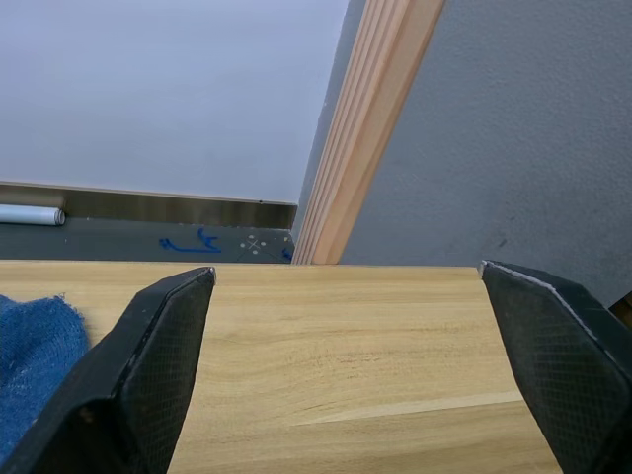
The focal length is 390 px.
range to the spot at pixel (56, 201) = 918 mm
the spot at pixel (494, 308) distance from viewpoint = 99 mm
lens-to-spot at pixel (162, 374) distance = 70 mm
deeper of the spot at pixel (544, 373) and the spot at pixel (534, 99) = the spot at pixel (534, 99)
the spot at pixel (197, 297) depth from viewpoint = 91 mm
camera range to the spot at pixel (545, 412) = 76 mm
